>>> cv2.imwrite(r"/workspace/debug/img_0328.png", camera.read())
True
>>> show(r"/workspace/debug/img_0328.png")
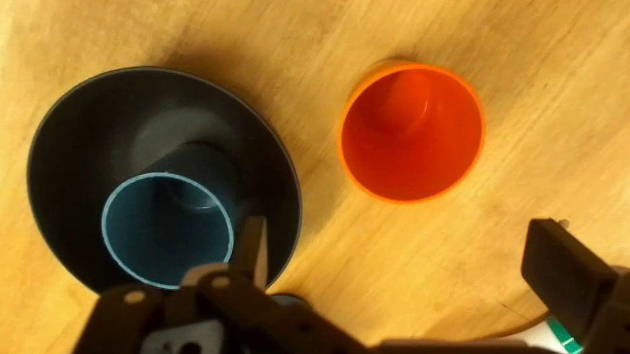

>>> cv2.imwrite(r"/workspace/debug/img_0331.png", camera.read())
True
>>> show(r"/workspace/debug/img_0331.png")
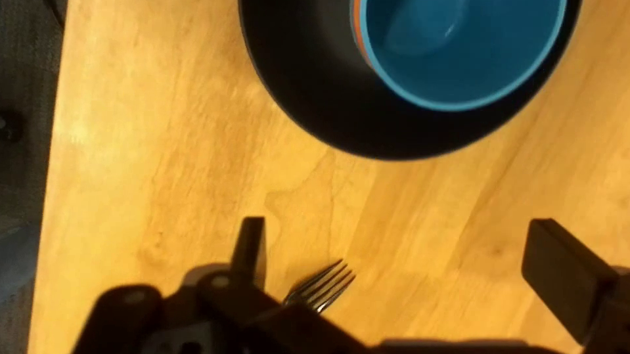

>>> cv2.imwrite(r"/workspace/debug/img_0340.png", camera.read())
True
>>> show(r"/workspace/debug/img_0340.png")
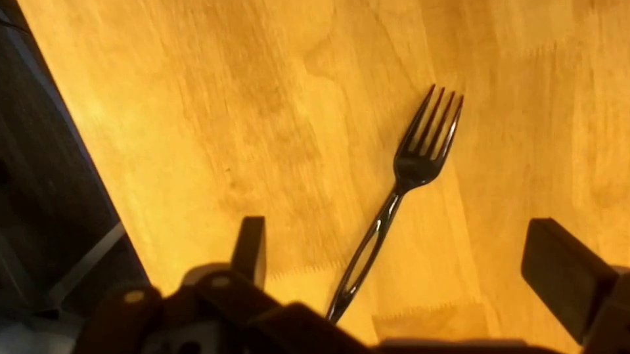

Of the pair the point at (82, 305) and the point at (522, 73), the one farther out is the point at (82, 305).
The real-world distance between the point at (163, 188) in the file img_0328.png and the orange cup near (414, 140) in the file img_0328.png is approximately 185 millimeters.
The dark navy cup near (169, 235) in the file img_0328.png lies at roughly 337 millimeters from the camera.
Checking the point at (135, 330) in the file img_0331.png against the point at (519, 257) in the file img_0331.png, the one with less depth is the point at (135, 330) in the file img_0331.png.
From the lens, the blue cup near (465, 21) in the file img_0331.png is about 278 millimeters away.
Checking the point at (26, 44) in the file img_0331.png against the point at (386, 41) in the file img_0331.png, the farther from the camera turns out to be the point at (26, 44) in the file img_0331.png.
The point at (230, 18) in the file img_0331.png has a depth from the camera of 306 millimeters.
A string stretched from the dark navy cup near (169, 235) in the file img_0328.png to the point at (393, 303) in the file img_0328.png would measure 190 millimeters.
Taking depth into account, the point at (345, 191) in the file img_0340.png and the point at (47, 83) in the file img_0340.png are 995 millimeters apart.
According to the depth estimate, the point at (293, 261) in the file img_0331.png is 369 millimeters from the camera.
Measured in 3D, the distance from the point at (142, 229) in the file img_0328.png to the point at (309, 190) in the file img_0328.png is 121 millimeters.
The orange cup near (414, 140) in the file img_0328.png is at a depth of 329 millimeters.
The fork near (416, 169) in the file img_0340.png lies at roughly 287 millimeters from the camera.
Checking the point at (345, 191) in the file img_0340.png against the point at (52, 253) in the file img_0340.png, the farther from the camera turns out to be the point at (52, 253) in the file img_0340.png.
